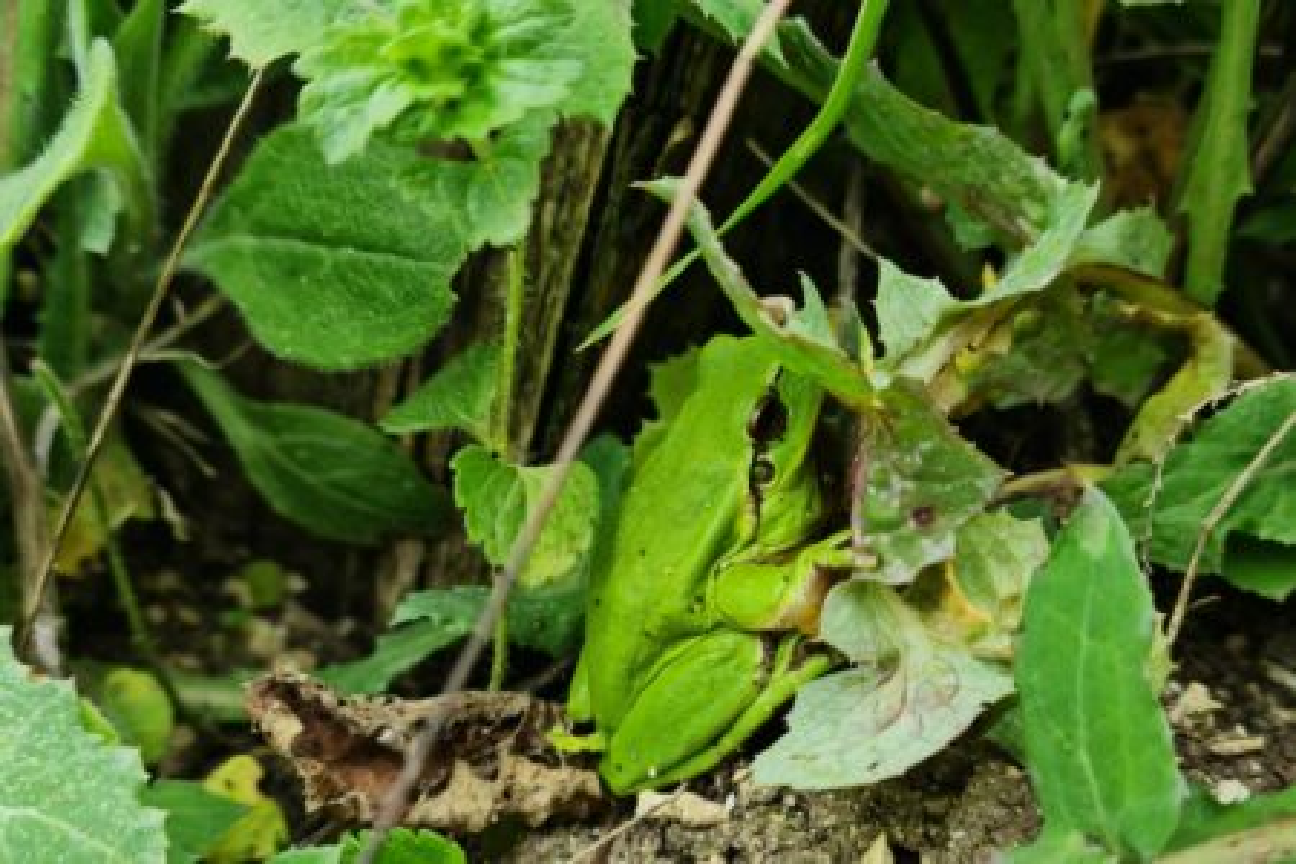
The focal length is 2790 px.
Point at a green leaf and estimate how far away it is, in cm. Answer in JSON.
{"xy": [934, 148], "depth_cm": 29.7}
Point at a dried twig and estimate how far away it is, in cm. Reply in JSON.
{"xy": [131, 355], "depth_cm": 30.2}
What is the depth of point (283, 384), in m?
0.348
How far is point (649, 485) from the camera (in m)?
0.294
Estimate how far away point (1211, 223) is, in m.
0.304
